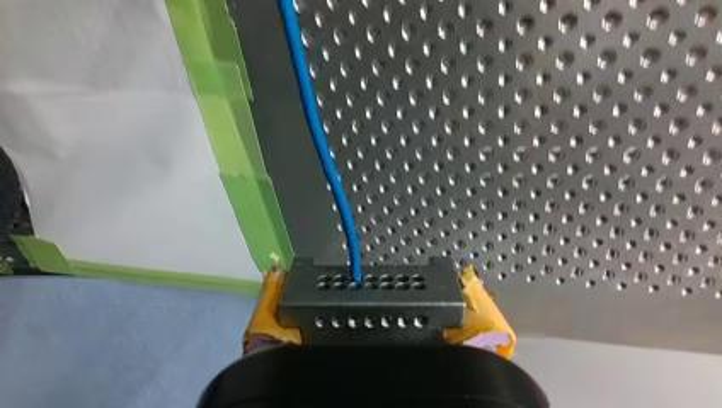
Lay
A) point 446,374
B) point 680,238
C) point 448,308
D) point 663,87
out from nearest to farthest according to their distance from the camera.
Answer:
point 446,374 → point 448,308 → point 663,87 → point 680,238

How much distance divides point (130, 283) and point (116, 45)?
28.9 centimetres

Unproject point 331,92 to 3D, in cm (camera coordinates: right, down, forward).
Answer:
(-2.0, -7.8, 31.8)

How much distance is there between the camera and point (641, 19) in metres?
0.246

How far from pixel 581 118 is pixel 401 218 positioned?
0.142 meters

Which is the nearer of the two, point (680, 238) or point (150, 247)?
point (680, 238)

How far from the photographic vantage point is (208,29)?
31.4 cm

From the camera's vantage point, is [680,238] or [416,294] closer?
[416,294]

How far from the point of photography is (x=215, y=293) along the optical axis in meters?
0.526

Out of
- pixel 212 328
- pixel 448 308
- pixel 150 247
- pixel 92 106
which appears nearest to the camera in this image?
pixel 448 308

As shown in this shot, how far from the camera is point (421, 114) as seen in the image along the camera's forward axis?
1.022ft

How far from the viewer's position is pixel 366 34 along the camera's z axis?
0.944 ft

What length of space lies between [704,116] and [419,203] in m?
0.170

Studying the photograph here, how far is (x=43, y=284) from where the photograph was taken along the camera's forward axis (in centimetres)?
58.6

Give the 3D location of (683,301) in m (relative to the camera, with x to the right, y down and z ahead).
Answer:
(0.220, 0.057, 0.353)

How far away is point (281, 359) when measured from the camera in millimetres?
84

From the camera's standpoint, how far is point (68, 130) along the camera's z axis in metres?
0.420

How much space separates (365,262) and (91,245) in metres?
0.295

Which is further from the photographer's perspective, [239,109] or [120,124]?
[120,124]

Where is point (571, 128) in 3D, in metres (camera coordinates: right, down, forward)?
(0.118, -0.051, 0.292)

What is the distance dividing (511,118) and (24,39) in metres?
0.348

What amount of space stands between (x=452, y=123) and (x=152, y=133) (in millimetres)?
226

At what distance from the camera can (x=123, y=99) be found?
376mm
